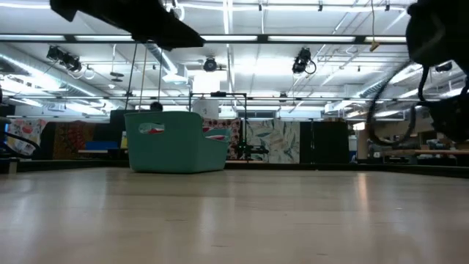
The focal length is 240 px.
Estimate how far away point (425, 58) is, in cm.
25.0
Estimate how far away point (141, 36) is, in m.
0.31
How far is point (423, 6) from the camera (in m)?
0.25
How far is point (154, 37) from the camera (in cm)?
31.0
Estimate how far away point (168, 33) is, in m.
0.31
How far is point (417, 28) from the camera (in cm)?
25.5
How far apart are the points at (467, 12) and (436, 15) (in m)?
0.03
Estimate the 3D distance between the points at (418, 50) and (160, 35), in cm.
29.9
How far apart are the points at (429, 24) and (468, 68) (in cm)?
8.9
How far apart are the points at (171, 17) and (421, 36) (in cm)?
28.7
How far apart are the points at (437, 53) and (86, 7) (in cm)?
43.1
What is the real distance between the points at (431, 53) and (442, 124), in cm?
9.5
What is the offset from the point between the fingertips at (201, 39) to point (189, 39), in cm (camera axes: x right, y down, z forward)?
-1.3, 0.7, -1.7
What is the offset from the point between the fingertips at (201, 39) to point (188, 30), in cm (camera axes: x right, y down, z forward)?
-1.4, -0.5, -2.0
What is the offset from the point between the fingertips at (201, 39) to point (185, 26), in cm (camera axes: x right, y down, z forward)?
-1.7, -0.9, -2.1
